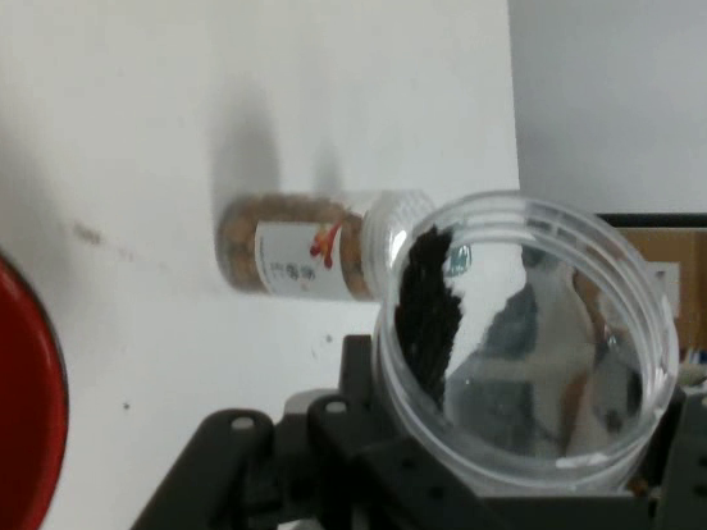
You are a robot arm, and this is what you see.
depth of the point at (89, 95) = 38.0 centimeters.
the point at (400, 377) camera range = 16.3 centimeters.
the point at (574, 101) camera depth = 112.7 centimeters.
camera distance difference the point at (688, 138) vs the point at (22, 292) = 79.5 centimeters.
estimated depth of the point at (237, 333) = 47.5 centimeters.
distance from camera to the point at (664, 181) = 113.2 centimeters.
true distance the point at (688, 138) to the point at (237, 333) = 83.8 centimeters.
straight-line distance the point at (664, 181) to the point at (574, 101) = 17.5 centimeters.
